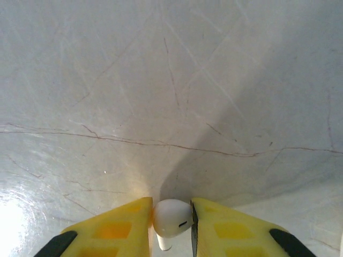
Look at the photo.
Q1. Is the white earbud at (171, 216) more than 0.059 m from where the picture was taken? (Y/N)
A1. Y

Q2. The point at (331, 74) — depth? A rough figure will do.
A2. around 0.06 m

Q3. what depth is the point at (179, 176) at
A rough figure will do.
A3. around 0.09 m

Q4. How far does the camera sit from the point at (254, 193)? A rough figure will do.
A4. around 0.09 m

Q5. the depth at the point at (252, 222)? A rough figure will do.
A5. around 0.07 m

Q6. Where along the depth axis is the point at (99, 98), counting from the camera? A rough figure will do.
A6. around 0.08 m

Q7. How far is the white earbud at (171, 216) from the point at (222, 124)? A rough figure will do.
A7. around 0.04 m

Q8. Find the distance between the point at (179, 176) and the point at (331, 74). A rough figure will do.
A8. around 0.06 m

